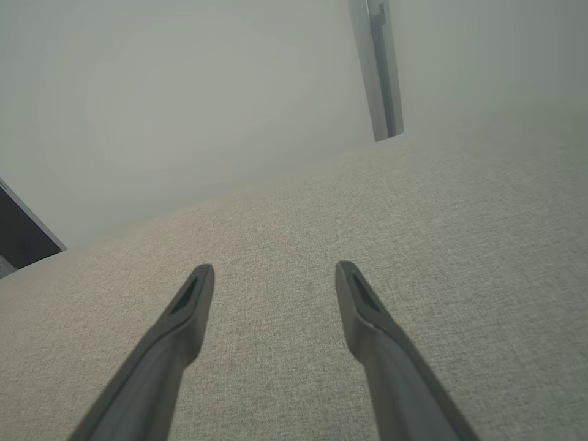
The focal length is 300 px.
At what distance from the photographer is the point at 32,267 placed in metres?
0.530

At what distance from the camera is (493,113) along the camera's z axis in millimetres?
411

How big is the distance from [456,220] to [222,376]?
0.734ft

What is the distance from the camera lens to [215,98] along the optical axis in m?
0.682

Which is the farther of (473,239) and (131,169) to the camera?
(131,169)

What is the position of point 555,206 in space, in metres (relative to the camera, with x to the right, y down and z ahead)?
(0.203, -0.010, 0.245)

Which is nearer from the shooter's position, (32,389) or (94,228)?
(32,389)

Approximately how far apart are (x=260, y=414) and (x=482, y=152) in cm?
33.3

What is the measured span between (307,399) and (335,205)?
0.204m

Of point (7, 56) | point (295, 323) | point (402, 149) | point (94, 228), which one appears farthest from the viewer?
point (94, 228)

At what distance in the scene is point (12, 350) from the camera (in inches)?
11.83

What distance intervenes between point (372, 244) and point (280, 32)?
1.786 feet

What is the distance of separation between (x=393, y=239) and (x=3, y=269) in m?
1.558

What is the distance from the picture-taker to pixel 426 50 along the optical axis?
65.4cm

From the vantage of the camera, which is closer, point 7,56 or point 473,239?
point 473,239

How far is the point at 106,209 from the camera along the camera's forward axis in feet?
2.667

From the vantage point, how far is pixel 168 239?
393 mm

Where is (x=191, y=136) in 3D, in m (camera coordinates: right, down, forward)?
(-0.246, -0.201, 0.720)

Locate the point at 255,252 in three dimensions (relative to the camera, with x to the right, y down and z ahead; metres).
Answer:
(-0.040, 0.033, 0.302)

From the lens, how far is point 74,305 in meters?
0.331

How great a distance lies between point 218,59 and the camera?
64.2 cm

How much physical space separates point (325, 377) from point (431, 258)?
4.76 inches

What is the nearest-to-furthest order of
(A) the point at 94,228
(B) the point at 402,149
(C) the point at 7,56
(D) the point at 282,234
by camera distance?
(D) the point at 282,234, (B) the point at 402,149, (C) the point at 7,56, (A) the point at 94,228
